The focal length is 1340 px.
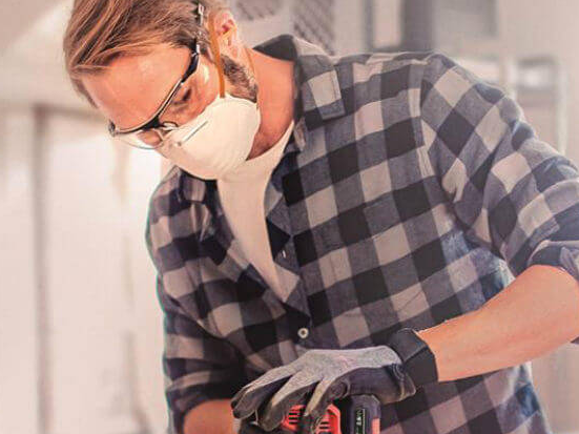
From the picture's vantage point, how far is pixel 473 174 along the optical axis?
5.49 ft

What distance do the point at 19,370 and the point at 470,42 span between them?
2.40 m

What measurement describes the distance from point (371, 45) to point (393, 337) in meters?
1.94

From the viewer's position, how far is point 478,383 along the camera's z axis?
68.9 inches

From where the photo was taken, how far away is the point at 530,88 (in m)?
3.28

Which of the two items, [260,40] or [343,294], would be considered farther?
[260,40]

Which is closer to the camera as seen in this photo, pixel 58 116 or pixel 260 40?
pixel 260 40

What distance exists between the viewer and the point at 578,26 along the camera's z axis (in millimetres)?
3263

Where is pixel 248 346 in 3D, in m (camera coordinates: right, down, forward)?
(-0.06, 0.18, 1.88)

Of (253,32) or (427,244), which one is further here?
(253,32)

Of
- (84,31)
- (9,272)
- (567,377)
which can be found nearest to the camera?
(84,31)

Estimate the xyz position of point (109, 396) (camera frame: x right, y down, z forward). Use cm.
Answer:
(-68, 68, 507)

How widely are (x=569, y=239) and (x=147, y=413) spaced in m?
3.65

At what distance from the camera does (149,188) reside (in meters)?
5.06

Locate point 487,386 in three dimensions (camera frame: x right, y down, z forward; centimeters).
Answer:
(26, 22, 175)

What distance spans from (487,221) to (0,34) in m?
3.55

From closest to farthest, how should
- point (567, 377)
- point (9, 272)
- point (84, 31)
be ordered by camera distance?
point (84, 31) → point (567, 377) → point (9, 272)

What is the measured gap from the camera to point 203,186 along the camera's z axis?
1866 millimetres

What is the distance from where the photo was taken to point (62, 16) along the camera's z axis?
15.6 feet

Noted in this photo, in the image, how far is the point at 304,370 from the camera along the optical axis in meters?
1.41

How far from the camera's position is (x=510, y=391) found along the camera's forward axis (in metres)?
1.76

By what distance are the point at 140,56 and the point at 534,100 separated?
5.87 ft

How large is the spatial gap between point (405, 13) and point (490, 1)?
0.25m
